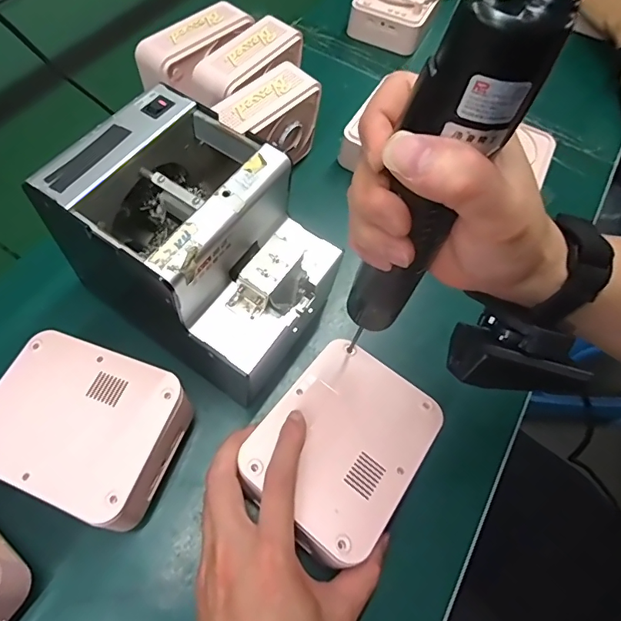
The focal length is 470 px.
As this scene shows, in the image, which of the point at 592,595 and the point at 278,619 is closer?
the point at 278,619

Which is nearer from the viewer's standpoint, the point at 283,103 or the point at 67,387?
the point at 67,387

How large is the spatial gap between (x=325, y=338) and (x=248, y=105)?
0.703 ft

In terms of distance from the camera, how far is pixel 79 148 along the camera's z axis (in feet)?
0.949

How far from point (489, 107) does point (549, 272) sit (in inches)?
4.08

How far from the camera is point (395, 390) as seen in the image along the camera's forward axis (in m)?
0.351

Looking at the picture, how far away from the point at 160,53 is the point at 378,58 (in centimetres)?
30.4

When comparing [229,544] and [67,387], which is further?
[67,387]

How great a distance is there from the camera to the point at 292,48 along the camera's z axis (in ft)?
1.487

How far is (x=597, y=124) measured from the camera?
22.02 inches

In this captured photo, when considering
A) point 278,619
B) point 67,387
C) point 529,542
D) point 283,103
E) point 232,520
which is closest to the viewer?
point 278,619

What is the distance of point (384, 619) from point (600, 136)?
546 millimetres

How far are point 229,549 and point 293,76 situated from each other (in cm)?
37.8

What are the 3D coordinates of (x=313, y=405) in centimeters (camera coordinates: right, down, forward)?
(0.1, 6.5, 33.6)

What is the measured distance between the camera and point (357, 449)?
12.77 inches

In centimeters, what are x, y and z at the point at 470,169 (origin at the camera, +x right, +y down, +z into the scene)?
(5.7, -5.1, 16.9)

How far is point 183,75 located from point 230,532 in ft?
1.309

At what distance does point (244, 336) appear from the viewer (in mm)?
322

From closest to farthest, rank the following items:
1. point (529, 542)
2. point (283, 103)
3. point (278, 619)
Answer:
point (278, 619) < point (283, 103) < point (529, 542)

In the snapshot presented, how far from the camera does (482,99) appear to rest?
0.160 meters

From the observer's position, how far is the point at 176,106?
1.037 feet

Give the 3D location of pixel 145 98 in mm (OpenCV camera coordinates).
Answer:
(-119, -151, 313)

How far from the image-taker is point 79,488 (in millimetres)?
288
